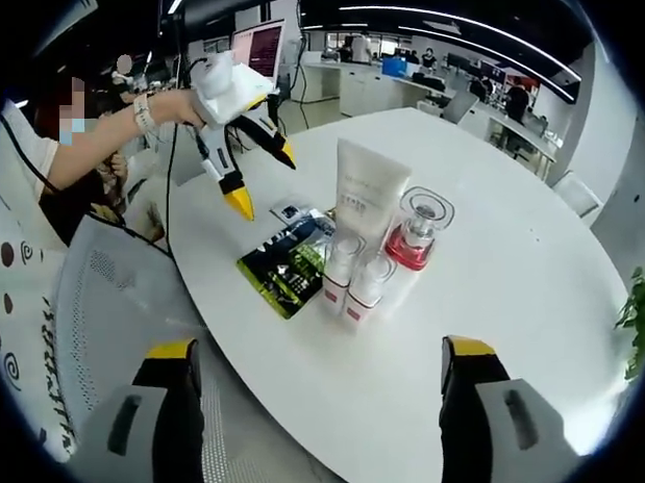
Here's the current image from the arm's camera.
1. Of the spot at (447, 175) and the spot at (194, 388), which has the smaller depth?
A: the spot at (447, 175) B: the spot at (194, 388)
B
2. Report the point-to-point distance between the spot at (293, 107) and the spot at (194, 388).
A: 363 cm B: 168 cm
A
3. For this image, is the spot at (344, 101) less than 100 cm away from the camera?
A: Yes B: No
B
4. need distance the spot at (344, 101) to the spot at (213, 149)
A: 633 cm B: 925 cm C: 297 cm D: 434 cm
C
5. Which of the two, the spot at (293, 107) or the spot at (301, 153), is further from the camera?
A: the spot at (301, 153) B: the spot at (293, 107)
B
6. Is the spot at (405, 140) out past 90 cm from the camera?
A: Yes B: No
B
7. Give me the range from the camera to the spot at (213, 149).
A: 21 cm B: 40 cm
A
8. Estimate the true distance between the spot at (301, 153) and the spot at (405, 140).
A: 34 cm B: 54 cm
A
